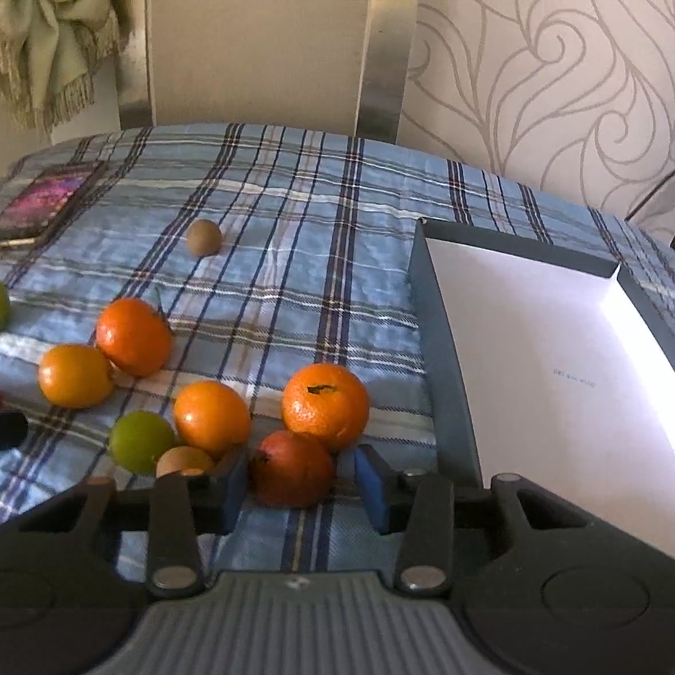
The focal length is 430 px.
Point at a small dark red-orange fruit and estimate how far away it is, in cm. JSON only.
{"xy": [291, 468], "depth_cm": 14.6}
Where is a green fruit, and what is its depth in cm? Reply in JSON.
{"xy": [141, 440], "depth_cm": 15.5}
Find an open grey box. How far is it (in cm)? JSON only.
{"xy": [442, 364], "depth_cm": 18.2}
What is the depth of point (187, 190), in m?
0.348
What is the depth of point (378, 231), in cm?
31.6
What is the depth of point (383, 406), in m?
0.200
